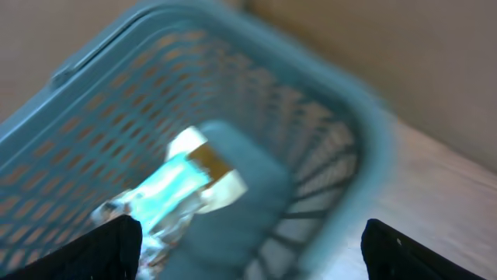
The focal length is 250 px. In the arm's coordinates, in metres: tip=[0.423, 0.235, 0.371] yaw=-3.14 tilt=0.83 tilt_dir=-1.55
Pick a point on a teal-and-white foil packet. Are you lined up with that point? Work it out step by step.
Teal-and-white foil packet: at (175, 191)
Spot straight below the gripper: (252, 237)
Error right in the image: about -0.121 m
Error up in the image: about 0.066 m
Image right, in the arm's axes = (cos(yaw), sin(yaw)) = (cos(-3.14), sin(-3.14)) = (-1.000, -0.002)
Image up, in the arm's axes = (-sin(yaw), cos(yaw)) = (0.002, -1.000)
Move = error right * image right + error up * image up = -0.121 * (-1.000, -0.002) + 0.066 * (0.002, -1.000) = (0.121, -0.066) m
Target = tip + move = (0.423, 0.235) + (0.121, -0.066) = (0.544, 0.169) m
Distance to move = sqrt(0.121^2 + (-0.066)^2) = 0.138 m
Lined up (within 0.02 m)? 0.138 >= 0.02, so no
